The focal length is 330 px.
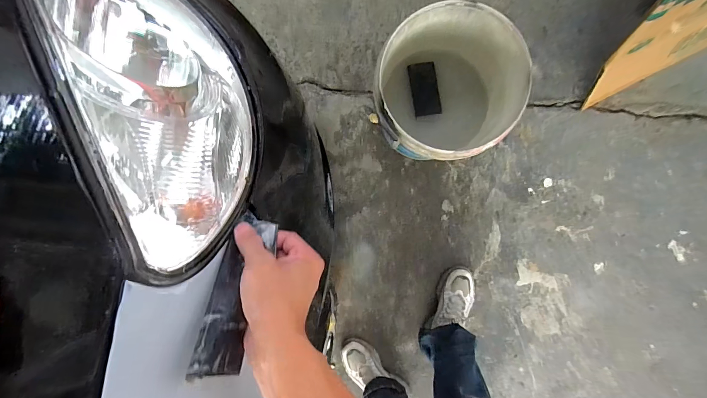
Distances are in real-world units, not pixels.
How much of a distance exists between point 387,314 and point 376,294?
7.4 centimetres

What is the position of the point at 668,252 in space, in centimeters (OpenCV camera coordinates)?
(94.5, 16.0, 99.4)

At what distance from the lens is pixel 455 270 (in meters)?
0.996

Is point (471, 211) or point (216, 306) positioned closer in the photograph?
point (216, 306)

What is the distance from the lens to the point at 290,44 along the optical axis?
3.370 ft

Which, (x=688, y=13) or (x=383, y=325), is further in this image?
(x=383, y=325)

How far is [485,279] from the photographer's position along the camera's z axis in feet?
3.359

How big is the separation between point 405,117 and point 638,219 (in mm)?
793

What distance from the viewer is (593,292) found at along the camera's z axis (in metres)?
1.025

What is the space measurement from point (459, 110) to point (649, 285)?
2.664 feet

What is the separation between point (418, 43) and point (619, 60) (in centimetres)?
50.1

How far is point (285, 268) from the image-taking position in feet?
0.941

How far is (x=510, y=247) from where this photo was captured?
1027mm

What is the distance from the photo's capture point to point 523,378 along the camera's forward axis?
104.2 cm

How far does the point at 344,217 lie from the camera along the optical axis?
1043 mm

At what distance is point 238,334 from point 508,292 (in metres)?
0.961

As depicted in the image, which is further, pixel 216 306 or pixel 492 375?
pixel 492 375

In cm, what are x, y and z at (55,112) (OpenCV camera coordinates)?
(-23.0, -6.7, 25.5)

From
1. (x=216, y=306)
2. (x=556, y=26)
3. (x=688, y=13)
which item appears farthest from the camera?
(x=556, y=26)

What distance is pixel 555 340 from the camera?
3.366 feet

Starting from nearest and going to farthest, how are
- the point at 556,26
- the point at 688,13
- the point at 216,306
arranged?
the point at 216,306, the point at 688,13, the point at 556,26

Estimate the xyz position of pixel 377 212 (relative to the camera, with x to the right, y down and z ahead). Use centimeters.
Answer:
(7.5, 4.4, 103.9)

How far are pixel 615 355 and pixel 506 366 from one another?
33.4 centimetres
